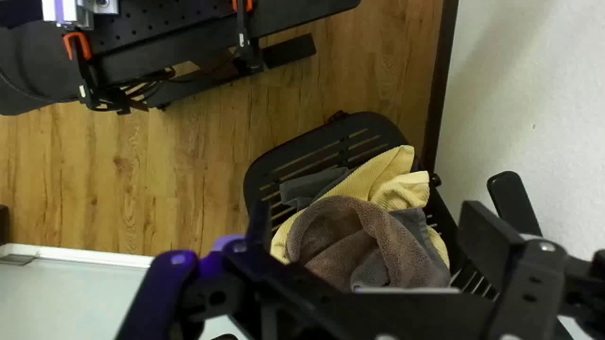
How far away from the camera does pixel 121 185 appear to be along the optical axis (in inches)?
48.42

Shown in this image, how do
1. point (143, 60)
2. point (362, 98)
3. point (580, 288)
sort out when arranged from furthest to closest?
point (362, 98), point (143, 60), point (580, 288)

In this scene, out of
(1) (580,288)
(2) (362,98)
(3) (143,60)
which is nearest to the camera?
(1) (580,288)

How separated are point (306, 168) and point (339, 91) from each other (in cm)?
36.9

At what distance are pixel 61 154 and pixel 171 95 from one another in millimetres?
480

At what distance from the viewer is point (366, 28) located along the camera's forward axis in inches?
45.53

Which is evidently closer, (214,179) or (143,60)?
(143,60)

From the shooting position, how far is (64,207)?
1240mm

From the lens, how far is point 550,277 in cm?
9.3

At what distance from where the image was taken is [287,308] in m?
0.09

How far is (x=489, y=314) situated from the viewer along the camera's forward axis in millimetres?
80

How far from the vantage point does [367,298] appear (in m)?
0.09

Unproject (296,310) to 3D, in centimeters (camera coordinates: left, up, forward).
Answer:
(0.2, -3.4, 8.5)

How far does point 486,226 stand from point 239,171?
3.701ft

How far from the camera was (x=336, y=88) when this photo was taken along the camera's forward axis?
1.18 meters

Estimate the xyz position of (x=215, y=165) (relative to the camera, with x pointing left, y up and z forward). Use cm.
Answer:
(31.1, 2.1, 122.2)

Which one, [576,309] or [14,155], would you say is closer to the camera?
[576,309]

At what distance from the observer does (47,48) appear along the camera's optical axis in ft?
1.50

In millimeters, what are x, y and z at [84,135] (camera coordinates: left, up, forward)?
(758, 126, 1201)

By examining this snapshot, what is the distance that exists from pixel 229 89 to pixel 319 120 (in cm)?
32.5

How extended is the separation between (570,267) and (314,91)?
3.662 ft

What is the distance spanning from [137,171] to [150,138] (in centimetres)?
12.7

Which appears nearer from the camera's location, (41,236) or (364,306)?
(364,306)
